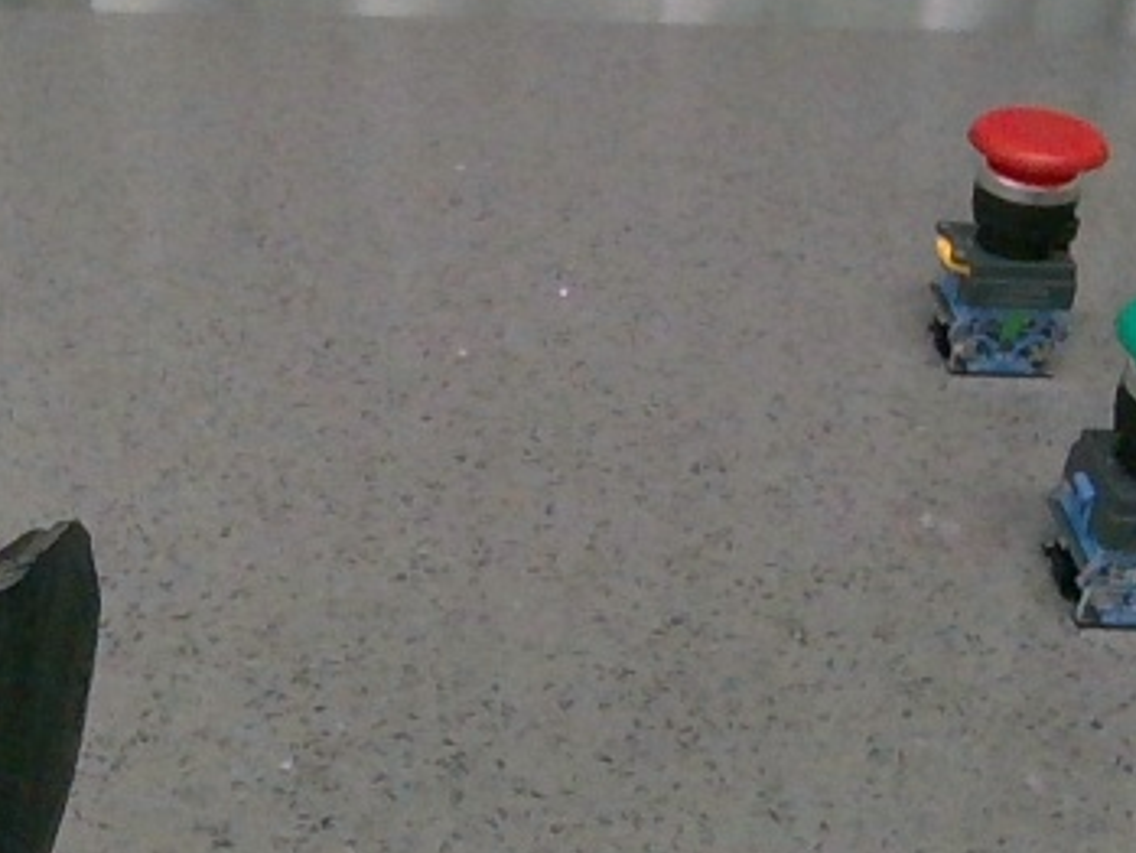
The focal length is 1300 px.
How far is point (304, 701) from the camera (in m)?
0.282
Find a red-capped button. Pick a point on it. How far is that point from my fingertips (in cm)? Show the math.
Where the fingertips would meet: at (622, 515), depth ≈ 10.2 cm
Red-capped button: at (1030, 144), depth ≈ 36.2 cm
Forward = object depth − fingertip depth = 36.2 − 10.2 = 26.0 cm
Right of the fingertips ≈ 14.1 cm
Down from the fingertips ≈ -5.6 cm
Straight-line distance = √(forward² + right² + down²) = √(26.0² + 14.1² + (-5.6)²) = 30.1 cm
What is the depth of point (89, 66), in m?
0.619
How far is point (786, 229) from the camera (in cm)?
48.2
